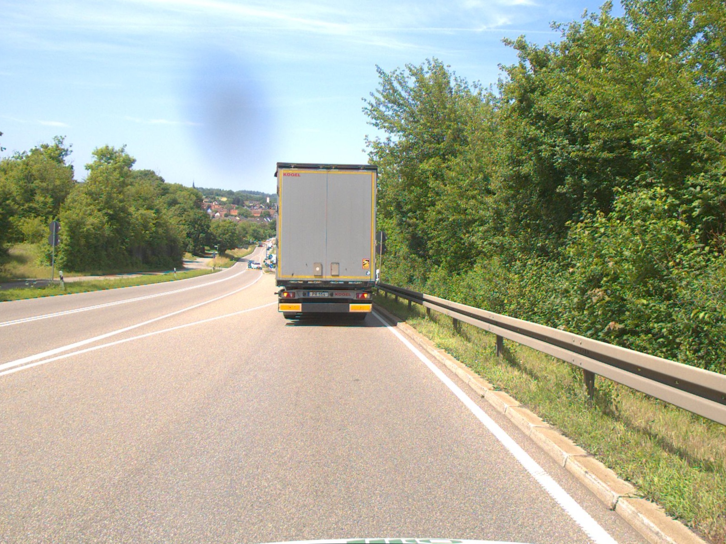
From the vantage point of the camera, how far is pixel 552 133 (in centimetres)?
1551

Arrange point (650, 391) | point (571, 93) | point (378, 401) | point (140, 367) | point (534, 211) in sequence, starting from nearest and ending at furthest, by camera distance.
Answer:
point (650, 391) < point (378, 401) < point (140, 367) < point (571, 93) < point (534, 211)

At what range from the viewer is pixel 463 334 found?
1516 centimetres

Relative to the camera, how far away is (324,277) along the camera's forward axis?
18.4 meters

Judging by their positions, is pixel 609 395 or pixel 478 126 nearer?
pixel 609 395

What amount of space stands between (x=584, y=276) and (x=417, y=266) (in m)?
26.6

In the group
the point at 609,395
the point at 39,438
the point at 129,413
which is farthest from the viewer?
the point at 609,395

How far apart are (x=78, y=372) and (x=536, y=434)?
6507mm

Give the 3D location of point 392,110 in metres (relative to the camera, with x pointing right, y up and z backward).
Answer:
(1.36, 7.14, -33.96)

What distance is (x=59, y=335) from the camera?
15.3m

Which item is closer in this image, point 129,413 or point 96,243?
point 129,413

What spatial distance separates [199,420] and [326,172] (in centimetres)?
1193

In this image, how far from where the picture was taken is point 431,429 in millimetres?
6979

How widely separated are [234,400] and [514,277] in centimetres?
1183

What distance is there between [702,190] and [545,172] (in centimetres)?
496

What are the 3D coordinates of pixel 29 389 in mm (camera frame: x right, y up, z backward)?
(-4024, -1349, -8855)

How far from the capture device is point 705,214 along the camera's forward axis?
35.3ft

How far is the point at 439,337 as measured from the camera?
14023 millimetres

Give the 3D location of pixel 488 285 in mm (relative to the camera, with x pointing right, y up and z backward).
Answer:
(3410, -347, -19874)

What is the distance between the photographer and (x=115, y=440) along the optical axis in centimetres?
633

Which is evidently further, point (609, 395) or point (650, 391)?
point (609, 395)

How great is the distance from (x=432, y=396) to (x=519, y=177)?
10.1 metres

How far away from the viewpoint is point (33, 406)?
7778 mm
